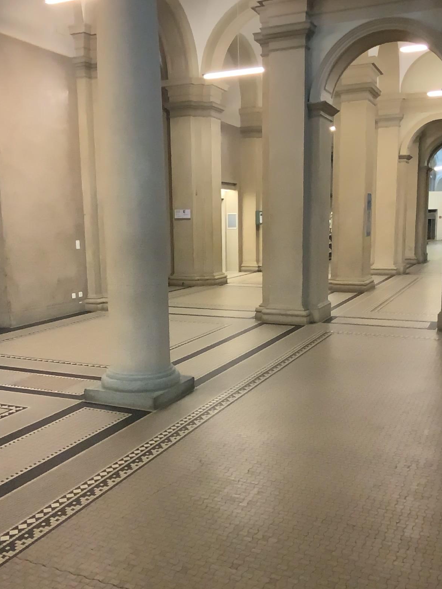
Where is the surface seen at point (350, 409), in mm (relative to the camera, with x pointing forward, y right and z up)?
(4695, 1030, -916)

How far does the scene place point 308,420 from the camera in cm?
450

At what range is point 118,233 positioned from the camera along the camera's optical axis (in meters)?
4.95

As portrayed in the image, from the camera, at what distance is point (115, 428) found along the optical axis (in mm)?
4422

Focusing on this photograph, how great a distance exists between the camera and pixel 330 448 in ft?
13.0

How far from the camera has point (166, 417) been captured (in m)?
4.67

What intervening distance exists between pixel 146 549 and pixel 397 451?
1.87 meters

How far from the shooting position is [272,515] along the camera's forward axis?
309 cm

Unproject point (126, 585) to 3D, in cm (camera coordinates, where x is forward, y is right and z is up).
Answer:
(253, -40, -124)

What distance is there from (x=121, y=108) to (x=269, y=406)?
108 inches

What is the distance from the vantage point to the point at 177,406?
4929 mm

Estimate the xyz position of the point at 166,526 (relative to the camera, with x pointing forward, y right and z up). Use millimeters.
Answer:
(2995, -278, -1177)

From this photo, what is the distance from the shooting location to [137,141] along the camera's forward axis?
4990 millimetres

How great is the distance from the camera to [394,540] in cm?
284
